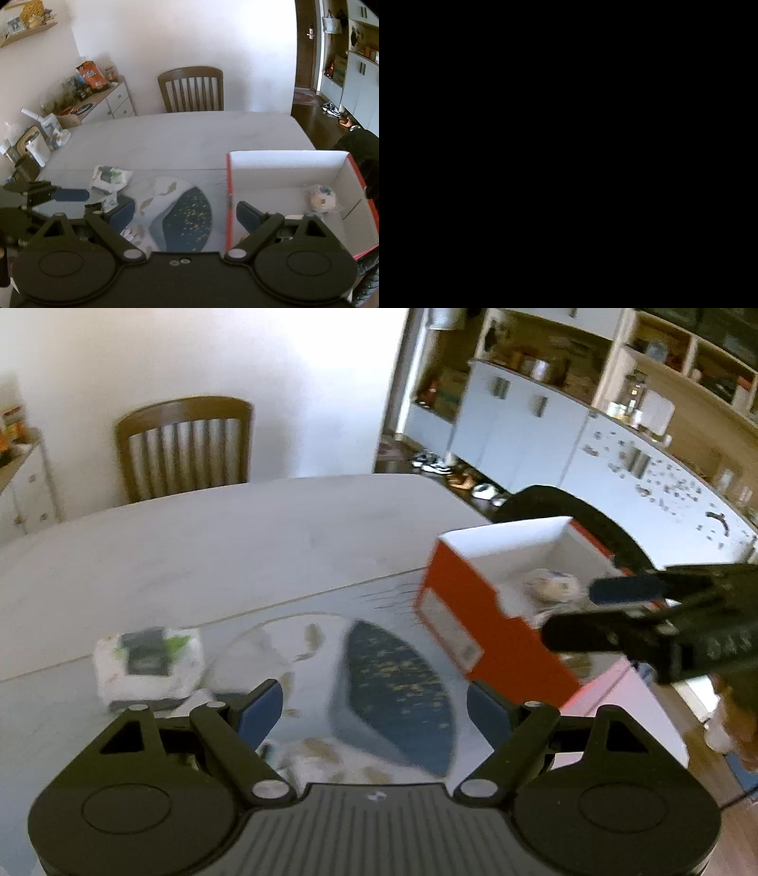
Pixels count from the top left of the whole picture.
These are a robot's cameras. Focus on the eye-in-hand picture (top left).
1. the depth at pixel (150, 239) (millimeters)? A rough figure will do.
The camera is 322 mm from pixel (150, 239).
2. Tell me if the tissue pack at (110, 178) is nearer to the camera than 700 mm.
Yes.
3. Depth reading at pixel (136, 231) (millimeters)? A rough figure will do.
339 mm or so.
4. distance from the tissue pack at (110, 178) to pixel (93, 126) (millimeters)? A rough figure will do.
Estimated: 450 mm.
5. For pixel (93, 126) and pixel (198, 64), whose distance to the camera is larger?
That's pixel (198, 64).
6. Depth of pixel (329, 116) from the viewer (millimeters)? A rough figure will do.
Roughly 1794 mm from the viewpoint.
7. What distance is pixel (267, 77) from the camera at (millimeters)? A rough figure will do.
I'd estimate 1054 mm.
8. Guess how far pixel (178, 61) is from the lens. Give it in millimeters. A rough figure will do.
Roughly 1080 mm.
